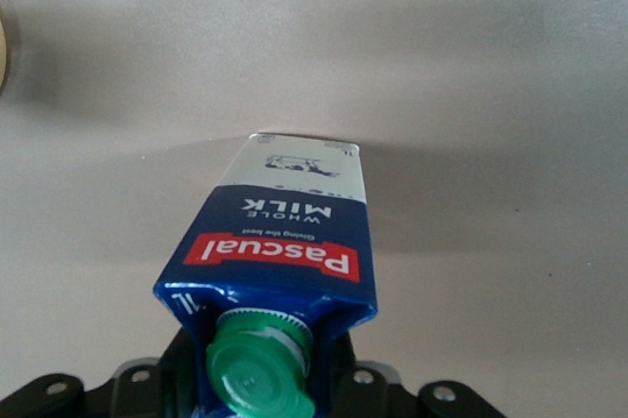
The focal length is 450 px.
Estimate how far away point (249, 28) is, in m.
0.29
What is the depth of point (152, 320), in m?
0.37
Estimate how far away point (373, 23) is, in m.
0.28
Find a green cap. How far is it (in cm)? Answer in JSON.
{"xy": [260, 348], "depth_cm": 12.7}
